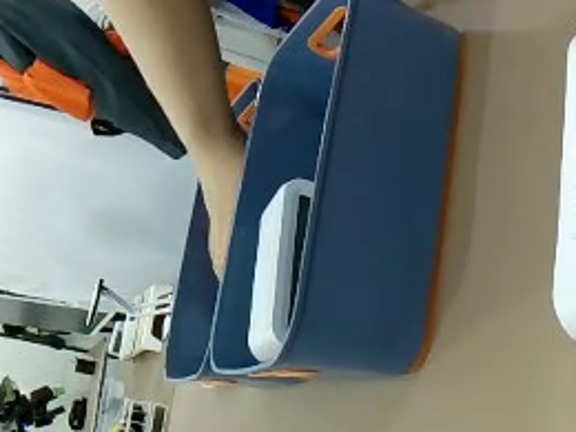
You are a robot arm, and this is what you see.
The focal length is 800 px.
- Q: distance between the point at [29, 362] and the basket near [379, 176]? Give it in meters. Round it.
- roughly 3.63 meters
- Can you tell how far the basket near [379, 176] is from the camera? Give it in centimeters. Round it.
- roughly 51 centimeters
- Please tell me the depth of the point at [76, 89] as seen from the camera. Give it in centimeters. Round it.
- roughly 214 centimeters
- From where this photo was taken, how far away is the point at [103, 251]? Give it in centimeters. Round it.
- roughly 396 centimeters
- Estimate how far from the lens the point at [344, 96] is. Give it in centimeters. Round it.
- roughly 50 centimeters
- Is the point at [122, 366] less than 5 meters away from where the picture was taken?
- yes
